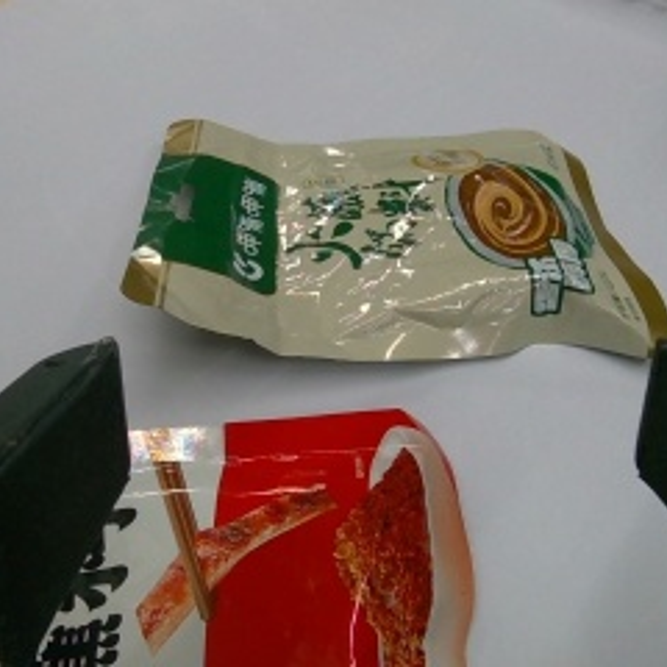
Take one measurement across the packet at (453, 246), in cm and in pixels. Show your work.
True size: about 17.7 cm
Endpoints: (136, 235), (625, 252)
Apparent size = sqrt((625 - 136)^2 + (252 - 235)^2) = 489 px
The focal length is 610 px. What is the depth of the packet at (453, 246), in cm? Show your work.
Depth = focal length * true size / apparent size = 610 * 17.7 / 489 = 22.1 cm
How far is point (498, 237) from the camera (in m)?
0.215
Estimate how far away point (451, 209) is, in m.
0.225
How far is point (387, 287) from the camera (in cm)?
20.6
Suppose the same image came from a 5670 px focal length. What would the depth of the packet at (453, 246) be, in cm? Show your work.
Depth = focal length * true size / apparent size = 5670 * 17.7 / 489 = 205.2 cm
